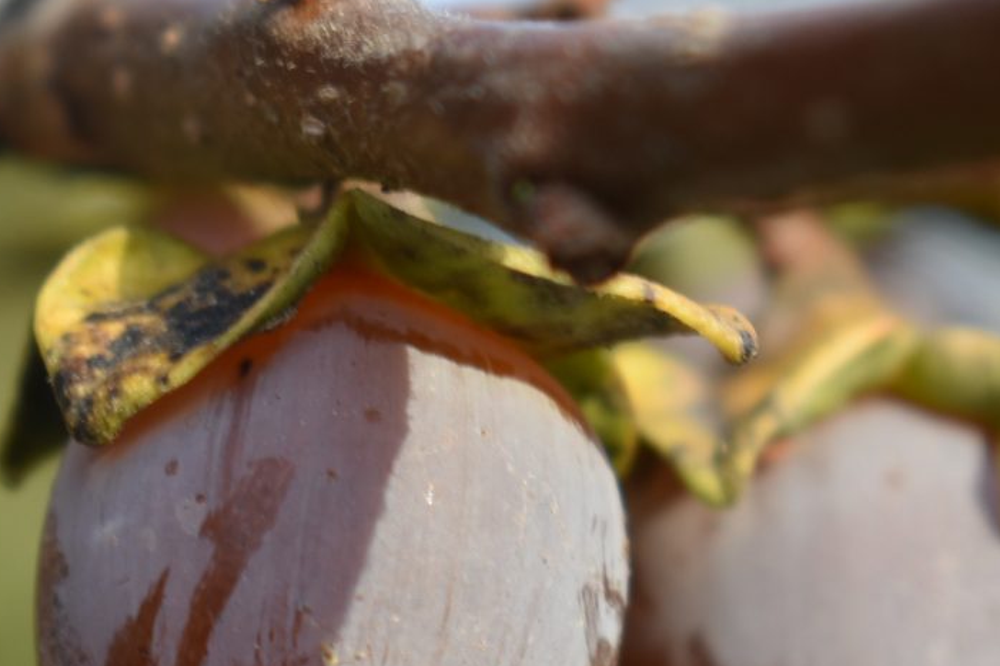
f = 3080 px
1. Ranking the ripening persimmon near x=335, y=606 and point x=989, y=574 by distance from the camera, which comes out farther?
point x=989, y=574
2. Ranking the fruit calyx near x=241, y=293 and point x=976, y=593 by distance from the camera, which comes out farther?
point x=976, y=593
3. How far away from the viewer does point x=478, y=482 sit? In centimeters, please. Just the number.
13.5
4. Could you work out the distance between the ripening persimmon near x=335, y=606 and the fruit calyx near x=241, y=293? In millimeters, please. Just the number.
15
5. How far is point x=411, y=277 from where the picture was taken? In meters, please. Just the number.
0.137
